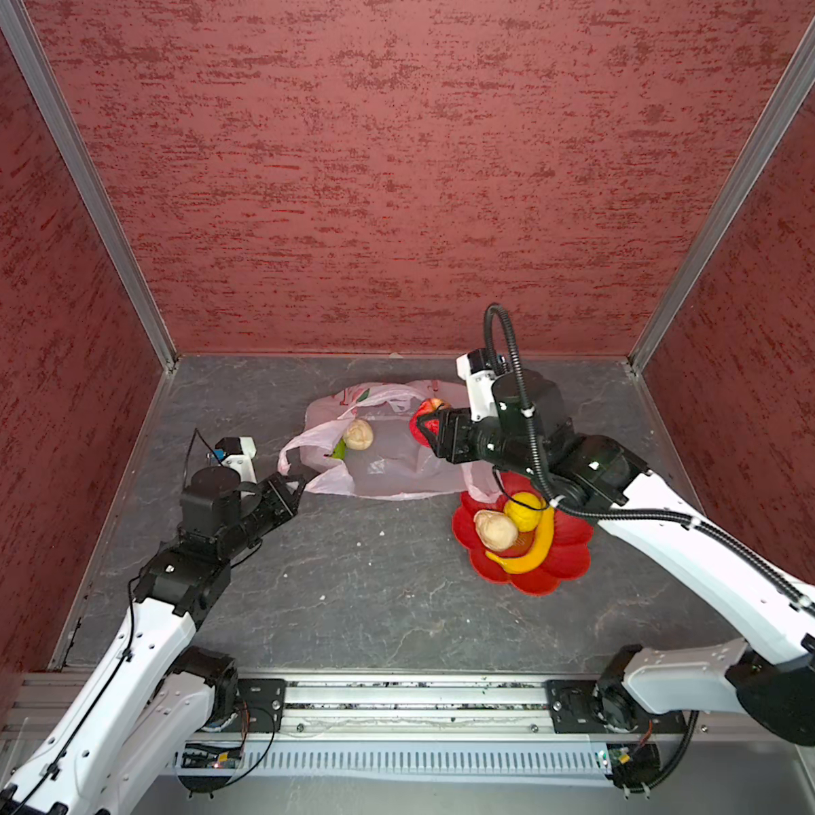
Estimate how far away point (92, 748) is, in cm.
42.4
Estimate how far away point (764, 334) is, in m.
0.87
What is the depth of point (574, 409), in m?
1.15
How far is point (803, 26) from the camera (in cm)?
74.1
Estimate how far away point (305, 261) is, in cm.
105.4
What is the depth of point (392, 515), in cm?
96.4
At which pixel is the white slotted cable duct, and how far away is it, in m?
(589, 756), 0.723 m
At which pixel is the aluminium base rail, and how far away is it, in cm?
(312, 705), 76.8 cm
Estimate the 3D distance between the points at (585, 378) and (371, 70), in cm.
81.5
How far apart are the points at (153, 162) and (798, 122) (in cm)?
110.5
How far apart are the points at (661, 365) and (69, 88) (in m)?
1.32
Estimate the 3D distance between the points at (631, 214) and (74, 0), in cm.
100.5
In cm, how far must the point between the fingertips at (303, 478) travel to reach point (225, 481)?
20.2
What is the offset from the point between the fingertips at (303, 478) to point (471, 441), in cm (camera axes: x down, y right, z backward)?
-7.0, 23.9, 15.3
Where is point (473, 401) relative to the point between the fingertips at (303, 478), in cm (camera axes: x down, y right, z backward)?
-12.2, 24.1, 14.9
